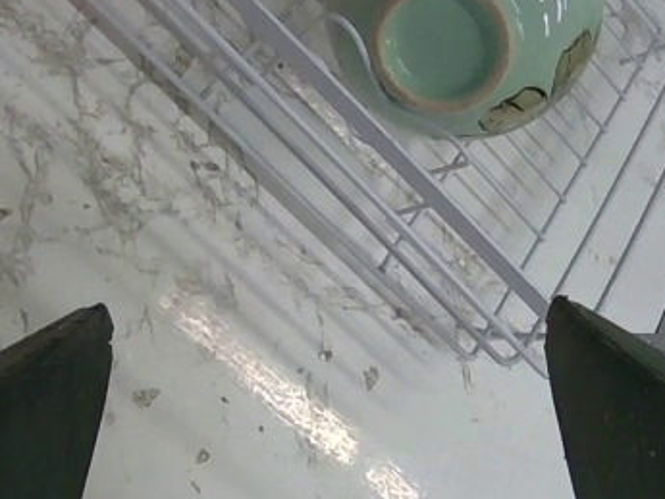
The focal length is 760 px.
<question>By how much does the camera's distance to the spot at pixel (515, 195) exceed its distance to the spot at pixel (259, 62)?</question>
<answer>about 0.059m</answer>
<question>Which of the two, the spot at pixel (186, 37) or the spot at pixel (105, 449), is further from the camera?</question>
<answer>the spot at pixel (186, 37)</answer>
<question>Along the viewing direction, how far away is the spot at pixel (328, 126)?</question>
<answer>about 0.369m</answer>
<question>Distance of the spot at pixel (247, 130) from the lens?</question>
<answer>about 0.347m</answer>
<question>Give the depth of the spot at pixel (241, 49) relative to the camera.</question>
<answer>about 0.355m</answer>
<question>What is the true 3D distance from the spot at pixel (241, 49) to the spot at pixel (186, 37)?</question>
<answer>about 0.027m</answer>
